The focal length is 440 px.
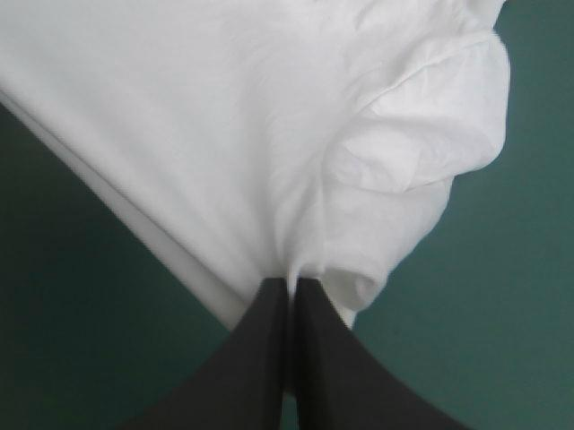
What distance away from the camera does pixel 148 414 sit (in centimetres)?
6.2

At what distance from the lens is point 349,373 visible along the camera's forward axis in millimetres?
76

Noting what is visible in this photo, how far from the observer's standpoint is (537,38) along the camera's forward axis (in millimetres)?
265

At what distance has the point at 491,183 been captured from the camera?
260mm

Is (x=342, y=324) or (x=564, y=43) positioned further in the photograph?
(x=564, y=43)

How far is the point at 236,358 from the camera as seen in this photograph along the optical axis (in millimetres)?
80

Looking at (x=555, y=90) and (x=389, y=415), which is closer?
(x=389, y=415)

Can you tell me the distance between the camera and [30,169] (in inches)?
10.74

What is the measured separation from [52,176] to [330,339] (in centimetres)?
24.2

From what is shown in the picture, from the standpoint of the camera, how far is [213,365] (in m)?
0.077

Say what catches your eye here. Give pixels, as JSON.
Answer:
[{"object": "T-shirt", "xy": [223, 125]}]

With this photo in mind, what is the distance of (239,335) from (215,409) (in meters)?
0.025

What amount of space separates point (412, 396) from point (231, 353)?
0.032 metres

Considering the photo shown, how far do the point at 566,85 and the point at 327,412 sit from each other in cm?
27.1

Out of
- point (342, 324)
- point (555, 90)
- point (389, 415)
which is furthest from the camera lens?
point (555, 90)

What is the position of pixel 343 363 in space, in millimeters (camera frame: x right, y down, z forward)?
(10, 30, 79)

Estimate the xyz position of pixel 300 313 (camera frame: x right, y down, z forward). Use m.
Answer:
(0.003, 0.027, 0.101)

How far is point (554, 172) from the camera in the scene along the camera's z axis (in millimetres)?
259
